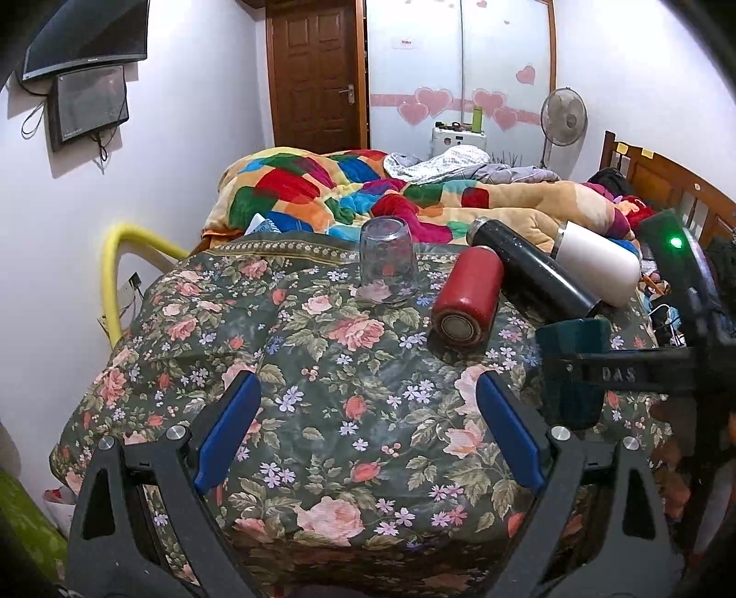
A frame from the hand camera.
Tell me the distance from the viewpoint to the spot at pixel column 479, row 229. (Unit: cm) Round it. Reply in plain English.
The camera is separated from the spot at pixel column 479, row 229 by 35 cm.
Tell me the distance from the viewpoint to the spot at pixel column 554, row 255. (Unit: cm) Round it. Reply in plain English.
The camera is separated from the spot at pixel column 554, row 255 by 32 cm.
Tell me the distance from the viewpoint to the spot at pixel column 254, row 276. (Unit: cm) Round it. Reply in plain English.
The camera is separated from the spot at pixel column 254, row 276 by 55 cm.
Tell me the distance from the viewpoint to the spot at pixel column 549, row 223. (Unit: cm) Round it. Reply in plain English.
The camera is separated from the spot at pixel column 549, row 223 by 61 cm.
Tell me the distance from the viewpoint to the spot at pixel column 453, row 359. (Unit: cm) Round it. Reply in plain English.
The camera is separated from the spot at pixel column 453, row 359 by 26 cm.
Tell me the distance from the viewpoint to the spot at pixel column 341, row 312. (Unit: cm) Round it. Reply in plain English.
The camera is separated from the spot at pixel column 341, row 312 by 32 cm.
